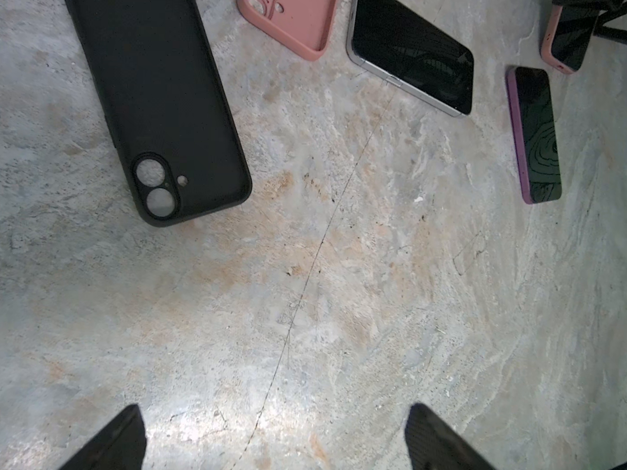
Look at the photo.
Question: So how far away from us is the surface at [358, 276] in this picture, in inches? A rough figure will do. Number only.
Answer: 10

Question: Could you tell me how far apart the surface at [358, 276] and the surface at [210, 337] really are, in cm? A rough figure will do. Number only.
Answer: 12

